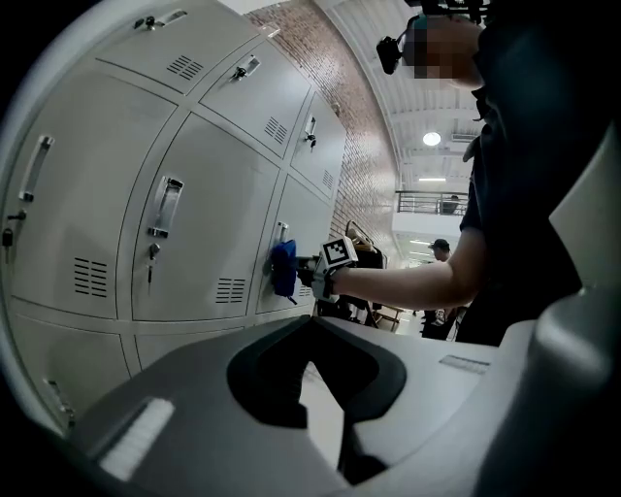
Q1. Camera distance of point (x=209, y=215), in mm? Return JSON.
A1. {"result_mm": 256}

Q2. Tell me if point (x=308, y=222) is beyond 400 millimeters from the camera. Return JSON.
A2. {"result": true}

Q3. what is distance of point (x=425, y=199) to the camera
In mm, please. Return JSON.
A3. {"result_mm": 4048}

